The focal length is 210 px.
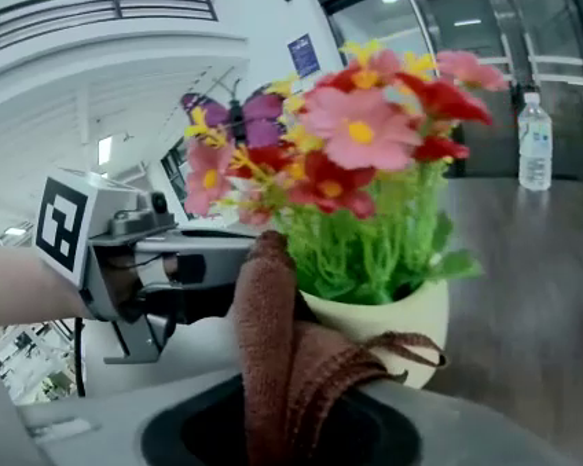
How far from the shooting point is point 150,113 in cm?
316.2

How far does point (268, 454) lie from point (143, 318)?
142 mm

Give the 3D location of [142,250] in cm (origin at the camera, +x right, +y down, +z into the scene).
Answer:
(-10.4, 1.0, 12.6)

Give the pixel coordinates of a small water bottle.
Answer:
[535,142]

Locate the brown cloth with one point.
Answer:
(282, 345)

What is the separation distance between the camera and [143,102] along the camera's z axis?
105.38 inches

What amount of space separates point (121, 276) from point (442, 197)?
0.558m

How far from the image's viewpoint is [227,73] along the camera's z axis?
2636mm

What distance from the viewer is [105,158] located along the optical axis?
2922 millimetres

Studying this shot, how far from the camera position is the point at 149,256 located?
5.02 inches

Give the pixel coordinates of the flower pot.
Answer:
(388,318)

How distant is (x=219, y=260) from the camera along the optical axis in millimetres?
141

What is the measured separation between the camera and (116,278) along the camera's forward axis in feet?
0.399

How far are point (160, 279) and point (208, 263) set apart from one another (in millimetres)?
40

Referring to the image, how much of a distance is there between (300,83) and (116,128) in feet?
10.518

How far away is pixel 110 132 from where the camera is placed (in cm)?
285.0

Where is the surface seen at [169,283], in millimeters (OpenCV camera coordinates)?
(-89, 35, 135)
